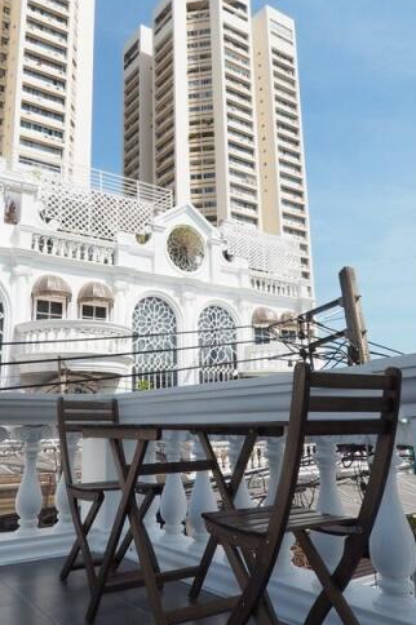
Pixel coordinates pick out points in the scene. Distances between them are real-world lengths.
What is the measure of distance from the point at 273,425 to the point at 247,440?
148 mm

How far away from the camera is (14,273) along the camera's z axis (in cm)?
1417

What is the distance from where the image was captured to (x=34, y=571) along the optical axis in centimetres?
258

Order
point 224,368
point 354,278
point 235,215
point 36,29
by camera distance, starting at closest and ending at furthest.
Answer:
point 354,278 < point 224,368 < point 36,29 < point 235,215

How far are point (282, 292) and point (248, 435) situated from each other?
64.6 feet

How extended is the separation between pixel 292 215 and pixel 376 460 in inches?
2031

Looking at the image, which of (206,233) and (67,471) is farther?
(206,233)

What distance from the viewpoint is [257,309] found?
65.2ft

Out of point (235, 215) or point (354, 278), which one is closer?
point (354, 278)

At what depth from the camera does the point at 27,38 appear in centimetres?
3602

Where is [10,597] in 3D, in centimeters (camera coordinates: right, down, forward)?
(-91, 131, 219)

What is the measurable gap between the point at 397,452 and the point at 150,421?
127cm

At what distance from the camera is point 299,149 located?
53.0 m

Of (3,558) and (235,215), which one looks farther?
(235,215)

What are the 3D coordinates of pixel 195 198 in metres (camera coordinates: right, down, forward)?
(-1.31, -11.59, 48.35)

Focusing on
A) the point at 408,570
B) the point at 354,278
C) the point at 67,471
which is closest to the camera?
the point at 408,570

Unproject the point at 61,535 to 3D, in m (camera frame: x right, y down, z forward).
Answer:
(-0.91, 1.37, 2.95)

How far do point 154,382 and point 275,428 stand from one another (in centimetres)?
1489

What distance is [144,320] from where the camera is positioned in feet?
55.2

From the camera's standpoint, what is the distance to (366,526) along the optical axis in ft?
4.47

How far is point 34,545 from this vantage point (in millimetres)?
2815

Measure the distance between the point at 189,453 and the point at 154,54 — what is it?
189 feet

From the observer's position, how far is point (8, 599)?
2163 millimetres
